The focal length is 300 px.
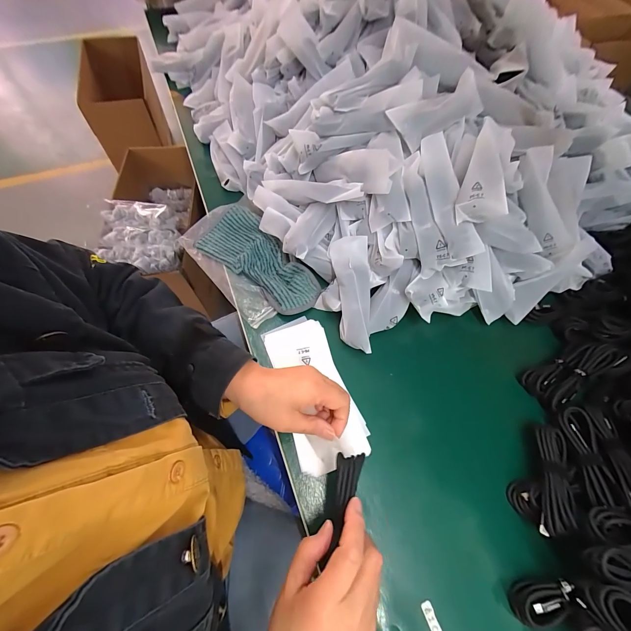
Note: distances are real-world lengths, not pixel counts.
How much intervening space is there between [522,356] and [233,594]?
46.9 cm

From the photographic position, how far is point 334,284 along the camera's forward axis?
409 mm

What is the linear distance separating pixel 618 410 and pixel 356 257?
1.191ft

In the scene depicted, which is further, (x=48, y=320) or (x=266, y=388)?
(x=266, y=388)

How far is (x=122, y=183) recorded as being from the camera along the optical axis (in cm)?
118.3

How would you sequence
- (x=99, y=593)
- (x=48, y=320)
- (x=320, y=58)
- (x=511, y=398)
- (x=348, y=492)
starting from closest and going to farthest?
(x=99, y=593), (x=48, y=320), (x=348, y=492), (x=511, y=398), (x=320, y=58)

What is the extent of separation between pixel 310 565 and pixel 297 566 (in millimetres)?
11

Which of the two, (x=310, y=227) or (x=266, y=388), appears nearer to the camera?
(x=266, y=388)

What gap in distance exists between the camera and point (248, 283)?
17.08 inches

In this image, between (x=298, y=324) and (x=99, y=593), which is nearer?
(x=99, y=593)

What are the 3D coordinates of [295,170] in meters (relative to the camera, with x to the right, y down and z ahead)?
(-0.031, -0.217, 0.446)

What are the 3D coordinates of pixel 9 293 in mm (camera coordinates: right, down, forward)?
(-170, -12, 165)

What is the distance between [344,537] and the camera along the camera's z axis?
0.236 meters

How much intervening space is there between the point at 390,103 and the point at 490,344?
0.356m

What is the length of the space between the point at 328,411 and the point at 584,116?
1.951 feet

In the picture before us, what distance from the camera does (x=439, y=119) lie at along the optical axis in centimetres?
38.4

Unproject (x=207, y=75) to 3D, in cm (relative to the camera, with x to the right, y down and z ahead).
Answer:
(-22.3, -49.7, 61.5)

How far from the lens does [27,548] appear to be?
13.0 centimetres

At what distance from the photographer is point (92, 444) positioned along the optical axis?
0.177 m

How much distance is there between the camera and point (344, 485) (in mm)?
272

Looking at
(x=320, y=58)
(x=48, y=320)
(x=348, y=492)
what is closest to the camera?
(x=48, y=320)

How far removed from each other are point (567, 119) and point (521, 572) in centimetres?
61.4

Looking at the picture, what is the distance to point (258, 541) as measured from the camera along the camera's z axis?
15.17 inches
